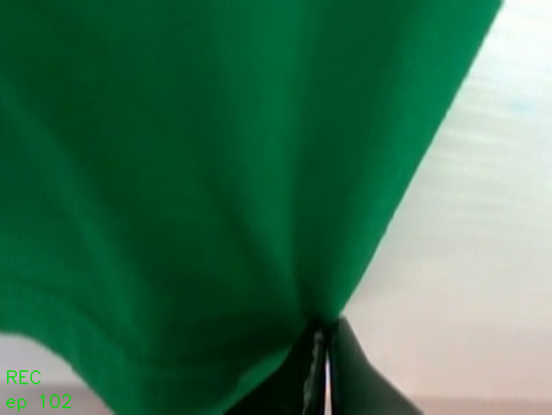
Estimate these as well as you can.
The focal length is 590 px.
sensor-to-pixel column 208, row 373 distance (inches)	6.1
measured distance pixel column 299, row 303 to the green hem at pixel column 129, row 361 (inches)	1.9
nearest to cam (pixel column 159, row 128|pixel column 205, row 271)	pixel column 159, row 128
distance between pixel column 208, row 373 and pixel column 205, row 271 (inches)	1.4
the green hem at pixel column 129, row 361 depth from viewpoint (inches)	6.1
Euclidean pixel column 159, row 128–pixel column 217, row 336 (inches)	2.3
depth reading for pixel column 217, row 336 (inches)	5.8
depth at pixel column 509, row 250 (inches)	5.5
